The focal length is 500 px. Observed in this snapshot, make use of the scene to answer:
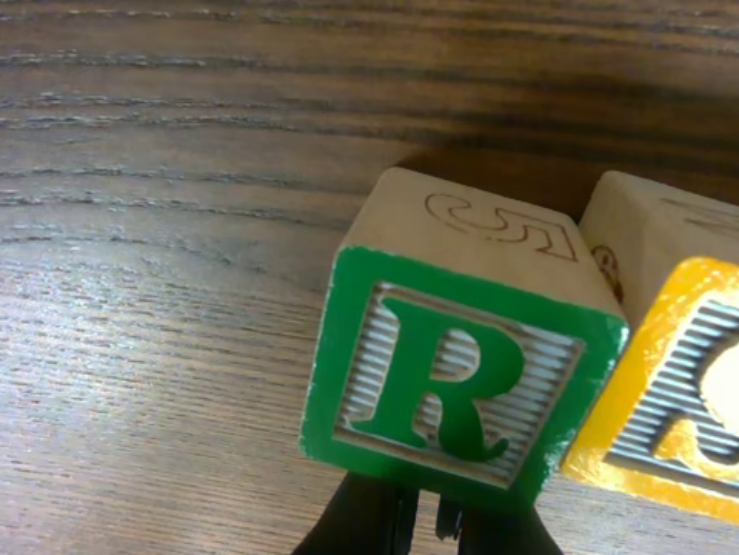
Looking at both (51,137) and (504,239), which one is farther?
(51,137)

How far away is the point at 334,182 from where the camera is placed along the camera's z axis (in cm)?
7.8

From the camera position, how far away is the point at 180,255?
89 millimetres

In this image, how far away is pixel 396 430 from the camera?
0.197 ft

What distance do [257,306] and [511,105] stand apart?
0.054m

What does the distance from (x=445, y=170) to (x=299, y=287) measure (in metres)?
0.032

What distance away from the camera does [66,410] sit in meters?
0.111

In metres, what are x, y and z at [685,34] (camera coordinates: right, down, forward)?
(0.041, -0.031, 0.061)

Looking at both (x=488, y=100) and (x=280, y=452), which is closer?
(x=488, y=100)

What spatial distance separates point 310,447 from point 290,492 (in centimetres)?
5.5

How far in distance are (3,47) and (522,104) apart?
78mm

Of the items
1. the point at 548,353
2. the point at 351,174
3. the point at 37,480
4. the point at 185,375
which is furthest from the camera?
the point at 37,480

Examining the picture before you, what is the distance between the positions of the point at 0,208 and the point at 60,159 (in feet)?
0.056

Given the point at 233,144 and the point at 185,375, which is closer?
the point at 233,144

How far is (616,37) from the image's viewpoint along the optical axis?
6.3 cm

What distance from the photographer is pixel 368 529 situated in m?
0.060

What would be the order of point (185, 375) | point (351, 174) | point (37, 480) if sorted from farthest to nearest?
1. point (37, 480)
2. point (185, 375)
3. point (351, 174)

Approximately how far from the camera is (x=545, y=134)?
0.070 meters

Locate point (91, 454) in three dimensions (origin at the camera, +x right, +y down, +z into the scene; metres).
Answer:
(-0.063, 0.040, 0.117)

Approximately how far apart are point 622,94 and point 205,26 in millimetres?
59

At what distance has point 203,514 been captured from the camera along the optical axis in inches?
4.72

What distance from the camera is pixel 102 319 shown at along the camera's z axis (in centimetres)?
9.8

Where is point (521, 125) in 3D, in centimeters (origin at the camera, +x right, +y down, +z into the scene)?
(2.2, -2.2, 7.0)
